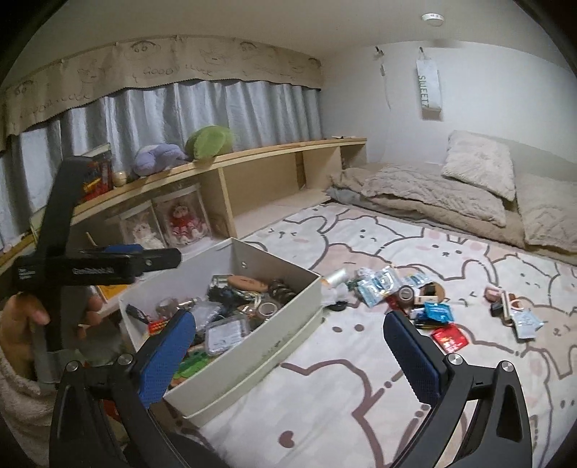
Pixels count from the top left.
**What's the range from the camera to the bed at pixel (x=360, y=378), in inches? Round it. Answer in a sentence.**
The z-distance from the camera to the bed at pixel (x=360, y=378) is 12 in.

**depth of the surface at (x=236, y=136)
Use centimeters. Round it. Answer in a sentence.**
Looking through the camera, the surface at (x=236, y=136) is about 97 cm away.

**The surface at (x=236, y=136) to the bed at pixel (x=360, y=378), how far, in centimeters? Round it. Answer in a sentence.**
The segment joining the surface at (x=236, y=136) and the bed at pixel (x=360, y=378) has a length of 108 cm.

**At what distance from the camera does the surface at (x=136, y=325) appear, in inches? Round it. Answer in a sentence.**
The camera is separated from the surface at (x=136, y=325) by 14 in.

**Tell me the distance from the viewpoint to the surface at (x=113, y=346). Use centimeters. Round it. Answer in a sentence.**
The depth of the surface at (x=113, y=346) is 53 cm.

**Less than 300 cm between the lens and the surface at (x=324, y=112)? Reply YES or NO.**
YES

